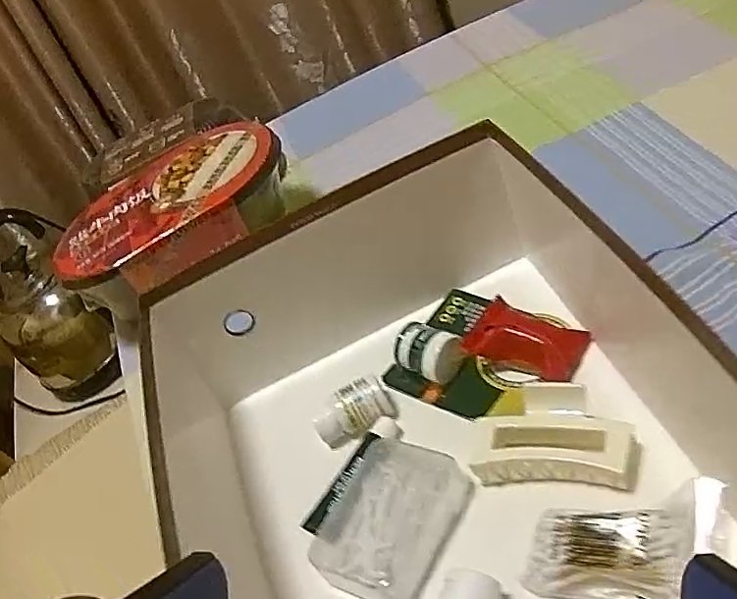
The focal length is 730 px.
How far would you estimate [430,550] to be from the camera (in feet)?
1.182

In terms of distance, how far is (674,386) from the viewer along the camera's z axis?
327mm

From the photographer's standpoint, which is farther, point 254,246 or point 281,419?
point 281,419

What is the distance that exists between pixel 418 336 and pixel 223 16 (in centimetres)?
135.1

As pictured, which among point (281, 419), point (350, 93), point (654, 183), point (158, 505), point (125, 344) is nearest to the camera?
point (158, 505)

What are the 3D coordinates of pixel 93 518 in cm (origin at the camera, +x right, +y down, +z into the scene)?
(-35.4, 26.6, 85.3)

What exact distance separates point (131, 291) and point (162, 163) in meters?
0.127

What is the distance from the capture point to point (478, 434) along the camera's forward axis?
386 millimetres

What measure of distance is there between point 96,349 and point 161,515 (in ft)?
2.865

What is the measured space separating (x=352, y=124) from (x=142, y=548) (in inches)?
20.70

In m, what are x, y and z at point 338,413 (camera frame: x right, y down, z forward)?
(-0.019, 0.068, 0.435)

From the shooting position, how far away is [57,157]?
156.8 centimetres

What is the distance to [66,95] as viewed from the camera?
1461 millimetres

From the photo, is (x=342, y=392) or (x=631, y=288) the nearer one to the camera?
(x=631, y=288)

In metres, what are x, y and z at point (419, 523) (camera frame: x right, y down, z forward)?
(0.025, 0.115, 0.364)

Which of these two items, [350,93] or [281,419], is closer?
[281,419]

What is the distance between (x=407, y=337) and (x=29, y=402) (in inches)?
38.66

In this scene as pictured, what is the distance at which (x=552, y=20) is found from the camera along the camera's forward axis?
2.500ft

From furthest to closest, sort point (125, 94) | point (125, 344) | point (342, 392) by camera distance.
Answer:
1. point (125, 94)
2. point (125, 344)
3. point (342, 392)

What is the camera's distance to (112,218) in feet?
1.892

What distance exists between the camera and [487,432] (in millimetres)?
384

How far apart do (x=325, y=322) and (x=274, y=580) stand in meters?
0.175

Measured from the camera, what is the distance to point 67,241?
58.4cm
